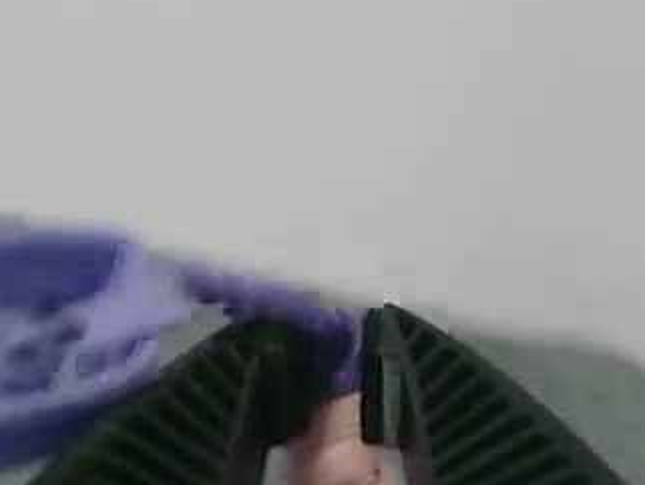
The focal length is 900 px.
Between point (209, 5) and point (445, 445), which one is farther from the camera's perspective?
point (209, 5)

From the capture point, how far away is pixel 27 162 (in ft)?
1.581

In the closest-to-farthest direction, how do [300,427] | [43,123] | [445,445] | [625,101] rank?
1. [445,445]
2. [300,427]
3. [625,101]
4. [43,123]

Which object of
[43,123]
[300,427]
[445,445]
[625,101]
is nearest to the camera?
[445,445]

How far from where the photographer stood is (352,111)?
0.440 m

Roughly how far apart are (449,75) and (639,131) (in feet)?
0.314

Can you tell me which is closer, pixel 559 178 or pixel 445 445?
pixel 445 445

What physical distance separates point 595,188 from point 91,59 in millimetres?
256

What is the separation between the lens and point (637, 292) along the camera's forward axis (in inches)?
18.06

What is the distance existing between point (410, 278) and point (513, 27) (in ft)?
0.471

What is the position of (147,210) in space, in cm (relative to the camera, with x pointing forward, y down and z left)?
(48.4, -1.7, 9.1)

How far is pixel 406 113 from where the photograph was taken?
43.5 cm

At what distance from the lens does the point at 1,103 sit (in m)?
0.469

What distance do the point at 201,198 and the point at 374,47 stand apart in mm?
123

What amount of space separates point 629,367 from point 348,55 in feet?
0.707

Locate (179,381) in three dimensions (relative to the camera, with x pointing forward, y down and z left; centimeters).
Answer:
(10.7, 1.6, 1.6)

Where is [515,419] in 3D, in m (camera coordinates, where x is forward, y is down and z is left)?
(0.100, 0.019, -0.021)

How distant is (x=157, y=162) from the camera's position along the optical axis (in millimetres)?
470

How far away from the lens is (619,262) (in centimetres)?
45.3

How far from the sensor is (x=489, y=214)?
453 millimetres

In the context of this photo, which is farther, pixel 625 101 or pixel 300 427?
pixel 625 101

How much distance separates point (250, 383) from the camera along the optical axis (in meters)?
0.109

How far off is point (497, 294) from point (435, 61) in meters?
0.130
